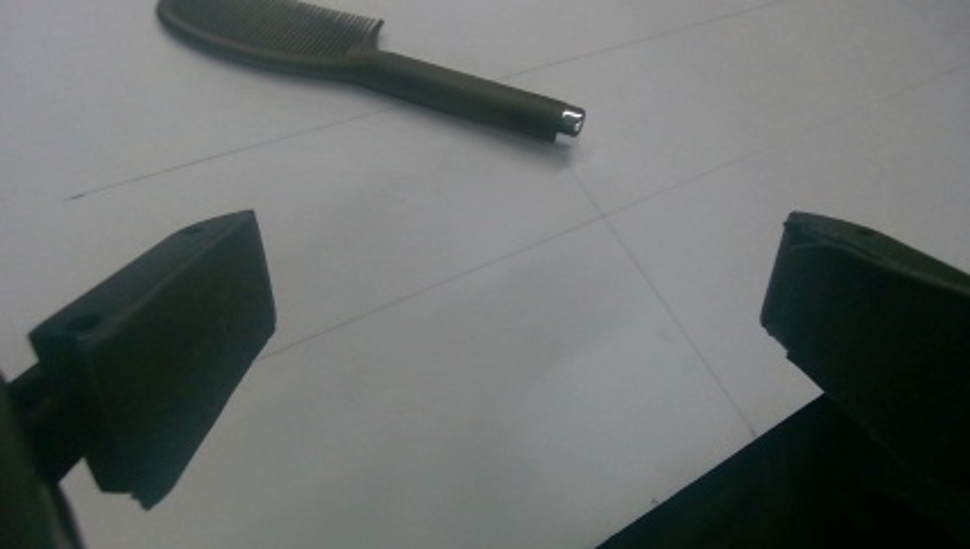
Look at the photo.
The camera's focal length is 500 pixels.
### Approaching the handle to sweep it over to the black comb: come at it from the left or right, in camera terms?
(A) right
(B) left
(A)

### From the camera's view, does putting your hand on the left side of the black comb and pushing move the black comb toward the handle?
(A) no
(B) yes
(B)

